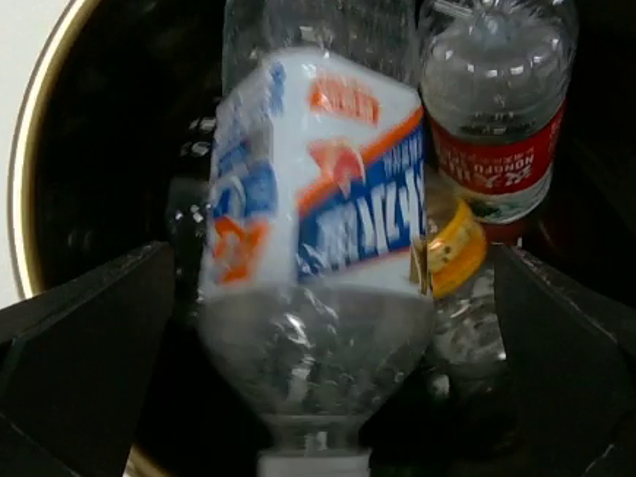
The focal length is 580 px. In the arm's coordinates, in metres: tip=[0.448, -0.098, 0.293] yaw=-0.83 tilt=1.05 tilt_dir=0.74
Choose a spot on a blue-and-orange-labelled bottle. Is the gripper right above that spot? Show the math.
Blue-and-orange-labelled bottle: at (319, 149)
Spot straight below the gripper: (330, 257)
Offset right in the image ≈ -0.003 m
Offset up in the image ≈ 0.029 m
Image right, in the arm's axes = (cos(yaw), sin(yaw)) = (cos(-0.83), sin(-0.83)) = (0.675, -0.738)
Image up, in the arm's axes = (-sin(yaw), cos(yaw)) = (0.738, 0.675)
Move = offset right × image right + offset up × image up = -0.003 × (0.675, -0.738) + 0.029 × (0.738, 0.675) = (0.019, 0.022) m
Goal = tip + move = (0.448, -0.098) + (0.019, 0.022) = (0.467, -0.076) m
Distance to move = √(0.019² + 0.022²) = 0.029 m
Lined up (within 0.02 m)? 0.029 ≥ 0.02, so no
